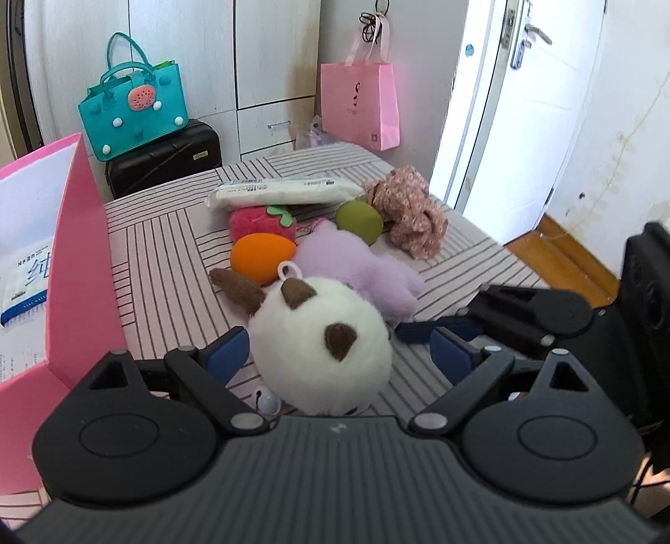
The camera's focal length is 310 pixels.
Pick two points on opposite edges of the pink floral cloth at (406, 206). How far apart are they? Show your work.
True size ≈ 8.7 cm
Edges: (387, 176), (435, 254)
Size in the image = √((435 - 387)² + (254 - 176)²) = 92 px
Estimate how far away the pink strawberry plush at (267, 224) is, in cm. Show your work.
True size ≈ 5.7 cm
Edges: (228, 227), (296, 222)
Size in the image = √((296 - 228)² + (227 - 222)²) = 68 px
Distance = focal length × true size / size in the image = 310 × 5.7 / 68 = 26.0 cm
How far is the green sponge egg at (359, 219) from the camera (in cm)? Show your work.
True size ≈ 4.3 cm
Edges: (338, 208), (382, 231)
Size in the image = √((382 - 338)² + (231 - 208)²) = 50 px
Distance = focal length × true size / size in the image = 310 × 4.3 / 50 = 26.7 cm
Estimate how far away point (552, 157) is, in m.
1.045
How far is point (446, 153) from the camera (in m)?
0.778
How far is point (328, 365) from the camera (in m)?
0.134
